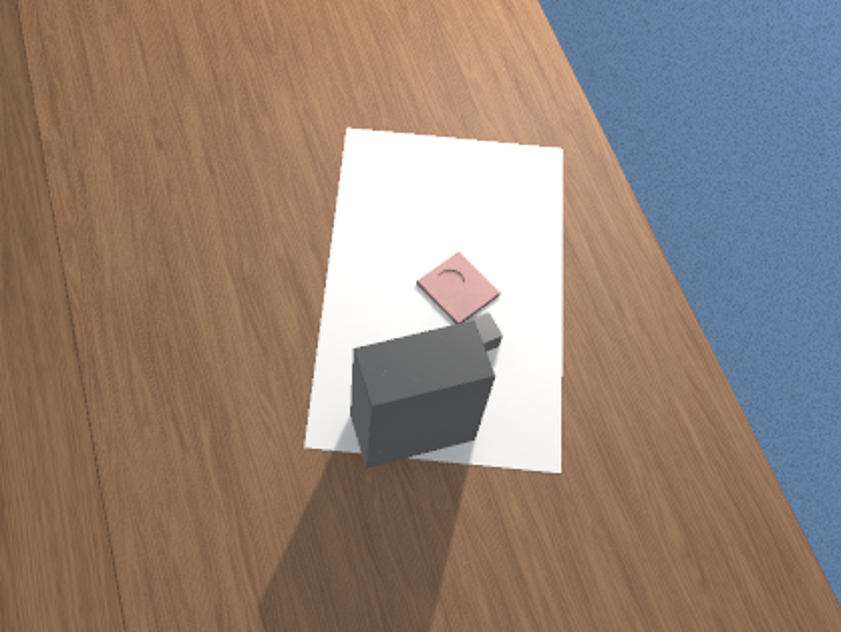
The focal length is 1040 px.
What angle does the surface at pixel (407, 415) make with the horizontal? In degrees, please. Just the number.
90

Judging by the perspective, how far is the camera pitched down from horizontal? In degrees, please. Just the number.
60

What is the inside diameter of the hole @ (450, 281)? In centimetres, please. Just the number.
3.6

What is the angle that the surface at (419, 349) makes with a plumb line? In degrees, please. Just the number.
90

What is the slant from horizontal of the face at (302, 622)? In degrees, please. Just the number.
0

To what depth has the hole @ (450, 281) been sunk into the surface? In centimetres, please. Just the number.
0.3

